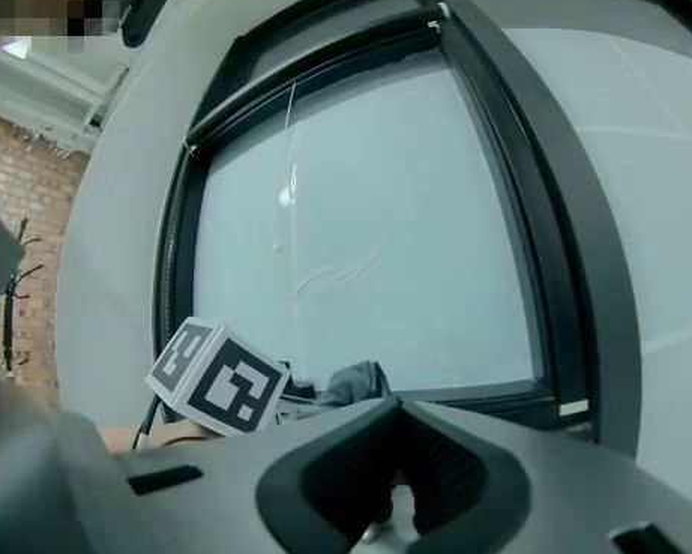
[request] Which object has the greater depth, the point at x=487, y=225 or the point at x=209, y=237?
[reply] the point at x=209, y=237
